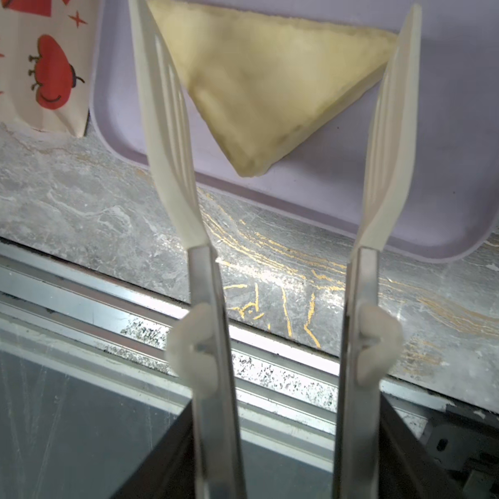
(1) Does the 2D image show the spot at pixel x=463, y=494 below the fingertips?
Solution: yes
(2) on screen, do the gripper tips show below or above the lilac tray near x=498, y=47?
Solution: below
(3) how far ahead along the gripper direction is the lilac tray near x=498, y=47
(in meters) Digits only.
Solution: 0.137
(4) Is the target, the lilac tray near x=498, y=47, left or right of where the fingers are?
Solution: right
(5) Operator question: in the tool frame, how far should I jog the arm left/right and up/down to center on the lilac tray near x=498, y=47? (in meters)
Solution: right: 0.118 and up: 0.111
